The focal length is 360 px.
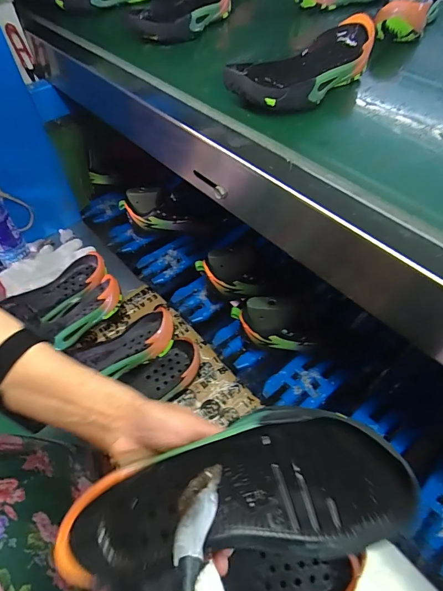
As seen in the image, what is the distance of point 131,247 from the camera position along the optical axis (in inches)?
34.67

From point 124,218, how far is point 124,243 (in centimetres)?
9.9

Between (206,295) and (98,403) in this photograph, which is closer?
(98,403)

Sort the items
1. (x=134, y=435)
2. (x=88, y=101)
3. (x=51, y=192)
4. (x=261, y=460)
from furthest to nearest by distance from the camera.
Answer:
(x=51, y=192), (x=88, y=101), (x=134, y=435), (x=261, y=460)

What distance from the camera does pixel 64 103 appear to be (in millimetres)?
712

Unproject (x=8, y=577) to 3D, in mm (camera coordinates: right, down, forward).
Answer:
(-174, 230, 291)

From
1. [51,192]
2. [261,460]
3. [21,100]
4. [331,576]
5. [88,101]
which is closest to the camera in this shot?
[261,460]

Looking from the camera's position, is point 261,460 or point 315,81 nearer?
point 261,460

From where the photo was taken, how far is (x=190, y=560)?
0.207 m

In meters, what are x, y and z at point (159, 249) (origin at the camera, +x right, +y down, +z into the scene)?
(-0.150, -0.111, 0.870)

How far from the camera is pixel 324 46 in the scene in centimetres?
49.0

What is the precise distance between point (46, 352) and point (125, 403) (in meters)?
0.087

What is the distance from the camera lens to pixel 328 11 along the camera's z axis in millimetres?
672

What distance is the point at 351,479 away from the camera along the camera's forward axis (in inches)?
9.84

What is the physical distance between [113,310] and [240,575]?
460 millimetres

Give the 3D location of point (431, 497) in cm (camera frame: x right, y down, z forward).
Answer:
(32.3, 31.1, 55.0)

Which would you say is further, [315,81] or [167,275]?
[167,275]

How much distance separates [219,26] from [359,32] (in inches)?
10.80

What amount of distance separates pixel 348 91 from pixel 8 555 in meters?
0.628

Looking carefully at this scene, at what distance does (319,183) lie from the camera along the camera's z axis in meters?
0.347

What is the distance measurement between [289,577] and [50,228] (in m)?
0.822

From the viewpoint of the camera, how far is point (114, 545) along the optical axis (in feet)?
0.891

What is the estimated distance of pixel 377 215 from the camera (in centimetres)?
31.4
